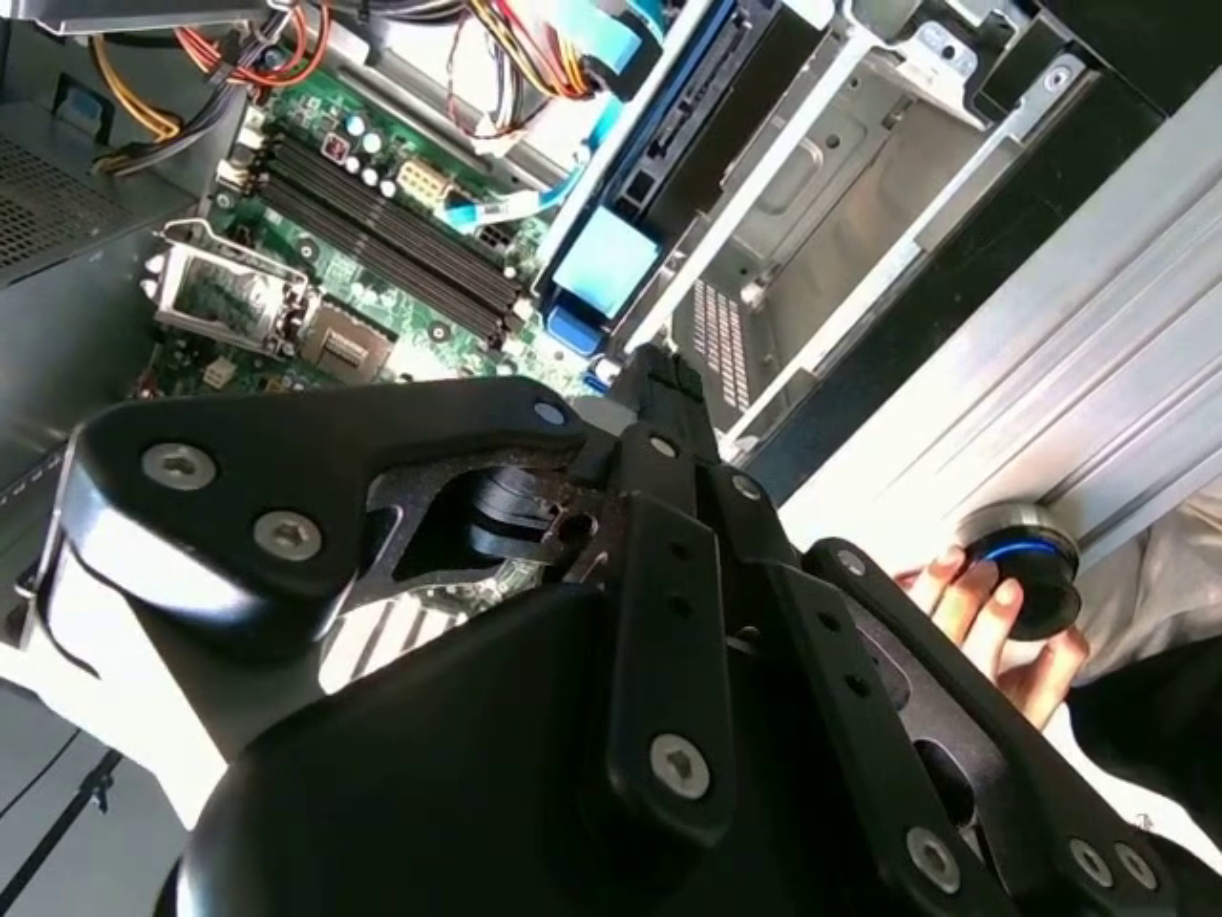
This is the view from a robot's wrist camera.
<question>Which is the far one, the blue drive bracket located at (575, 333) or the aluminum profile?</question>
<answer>The aluminum profile.</answer>
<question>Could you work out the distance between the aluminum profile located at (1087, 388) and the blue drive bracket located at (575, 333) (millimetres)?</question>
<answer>306 millimeters.</answer>
